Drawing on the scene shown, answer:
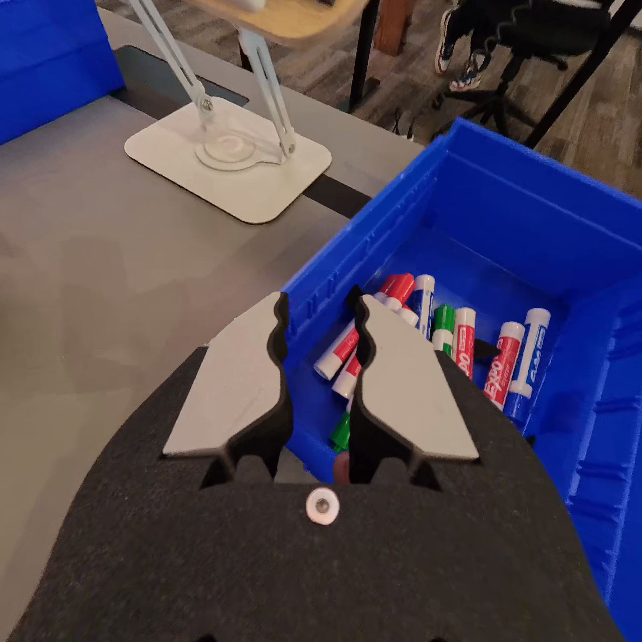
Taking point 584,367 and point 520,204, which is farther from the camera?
point 520,204

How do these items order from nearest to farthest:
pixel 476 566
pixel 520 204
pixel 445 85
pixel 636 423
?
pixel 476 566 → pixel 636 423 → pixel 520 204 → pixel 445 85

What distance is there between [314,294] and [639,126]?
3.065 metres

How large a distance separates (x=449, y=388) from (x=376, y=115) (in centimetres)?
208.1

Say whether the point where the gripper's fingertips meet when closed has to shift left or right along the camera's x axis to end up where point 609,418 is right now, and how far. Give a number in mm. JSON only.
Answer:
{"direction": "right", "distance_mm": 184}

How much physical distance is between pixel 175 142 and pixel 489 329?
1.416 feet

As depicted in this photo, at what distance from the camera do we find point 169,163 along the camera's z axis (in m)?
0.328

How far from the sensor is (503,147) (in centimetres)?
22.8

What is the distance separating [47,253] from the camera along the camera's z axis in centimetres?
26.6

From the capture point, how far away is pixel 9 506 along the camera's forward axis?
18.0 cm

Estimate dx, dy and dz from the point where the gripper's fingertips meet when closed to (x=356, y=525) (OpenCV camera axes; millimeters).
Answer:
(5, 46, -96)

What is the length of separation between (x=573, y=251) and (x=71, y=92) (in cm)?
61.1

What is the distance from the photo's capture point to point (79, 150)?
0.332 meters

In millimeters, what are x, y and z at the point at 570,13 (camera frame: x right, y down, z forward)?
(1019, -1258, 1101)

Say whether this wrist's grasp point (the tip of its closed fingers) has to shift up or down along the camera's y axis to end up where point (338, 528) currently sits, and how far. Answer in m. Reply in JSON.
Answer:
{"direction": "down", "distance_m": 0.047}

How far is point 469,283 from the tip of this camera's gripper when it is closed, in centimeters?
21.5

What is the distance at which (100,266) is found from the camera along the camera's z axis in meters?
0.265

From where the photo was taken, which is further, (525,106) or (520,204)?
(525,106)

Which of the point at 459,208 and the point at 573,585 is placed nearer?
the point at 573,585

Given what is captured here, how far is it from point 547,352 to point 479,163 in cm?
18.9

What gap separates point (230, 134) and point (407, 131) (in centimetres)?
168.2

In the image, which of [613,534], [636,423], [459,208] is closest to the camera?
[613,534]

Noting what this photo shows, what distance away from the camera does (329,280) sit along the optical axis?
18.7 cm

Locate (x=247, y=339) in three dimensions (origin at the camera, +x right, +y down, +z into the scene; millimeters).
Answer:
(-26, 7, 95)

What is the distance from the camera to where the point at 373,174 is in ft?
1.158

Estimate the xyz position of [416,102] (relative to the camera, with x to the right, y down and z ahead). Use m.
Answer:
(0.632, -1.444, 1.777)

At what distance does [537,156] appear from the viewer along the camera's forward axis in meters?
0.220
